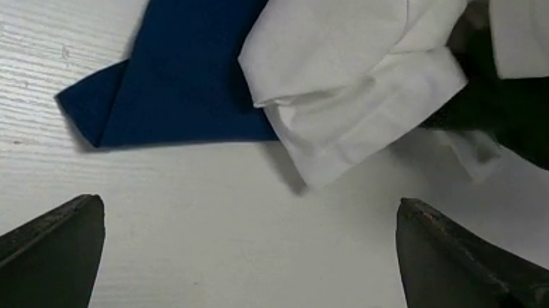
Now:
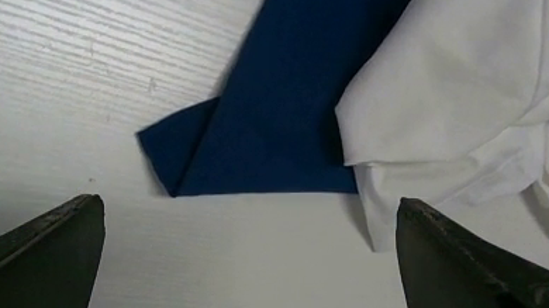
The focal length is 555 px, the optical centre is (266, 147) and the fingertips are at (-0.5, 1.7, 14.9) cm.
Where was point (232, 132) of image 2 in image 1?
[145, 88]
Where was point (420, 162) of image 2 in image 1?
[321, 93]
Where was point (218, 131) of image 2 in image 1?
[132, 88]
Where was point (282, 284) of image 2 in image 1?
[213, 229]
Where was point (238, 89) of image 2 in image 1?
[146, 49]
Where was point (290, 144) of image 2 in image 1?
[201, 95]
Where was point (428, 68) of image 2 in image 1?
[314, 7]
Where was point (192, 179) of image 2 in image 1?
[112, 131]
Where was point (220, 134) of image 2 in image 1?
[134, 90]
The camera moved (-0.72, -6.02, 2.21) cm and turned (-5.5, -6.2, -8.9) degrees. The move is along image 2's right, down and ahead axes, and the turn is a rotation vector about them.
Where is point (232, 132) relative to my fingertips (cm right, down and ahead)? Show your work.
Match in image 1: (145, 88)
Lens distortion: small
Without the rotation = (145, 88) rotated by (5.5, 6.2, 8.9) degrees = (220, 22)
Parallax in y = 22 - 132 = -110 px
Pixels from centre = 22 - 147 = -125 px
Depth = (focal length * move down - pixels from centre * move ahead) / parallax = (555 * (-6.02) - (-125) * 2.21) / (-110) = (-3341.1 - (-276.25)) / (-110) = -3064.85 / (-110) = 27.9 cm
Right of the camera = (x - centre x) * depth / focal length = (232 - 266) * 27.9 / 555 = -1.7 cm
Down from the camera = (y - centre y) * depth / focal length = (132 - 147) * 27.9 / 555 = -0.8 cm
From the fingertips = (right, down, depth) - fingertips = (-1.7, -0.8, 27.9) - (-0.5, 1.7, 14.9) = (-1.2, -2.5, 13.0) cm
If I closed now, would that point be between the fingertips? no
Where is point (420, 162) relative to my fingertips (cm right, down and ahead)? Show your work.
Match in image 1: (321, 93)
Lens distortion: small
Without the rotation = (321, 93) rotated by (5.5, 6.2, 8.9) degrees = (396, 52)
Parallax in y = 52 - 162 = -110 px
Pixels from centre = 52 - 147 = -95 px
Depth = (focal length * move down - pixels from centre * move ahead) / parallax = (555 * (-6.02) - (-95) * 2.21) / (-110) = (-3341.1 - (-209.95)) / (-110) = -3131.15 / (-110) = 28.5 cm
Right of the camera = (x - centre x) * depth / focal length = (420 - 266) * 28.5 / 555 = 7.9 cm
Down from the camera = (y - centre y) * depth / focal length = (162 - 147) * 28.5 / 555 = 0.8 cm
From the fingertips = (right, down, depth) - fingertips = (7.9, 0.8, 28.5) - (-0.5, 1.7, 14.9) = (8.4, -0.9, 13.6) cm
If I closed now, would that point be between the fingertips? no
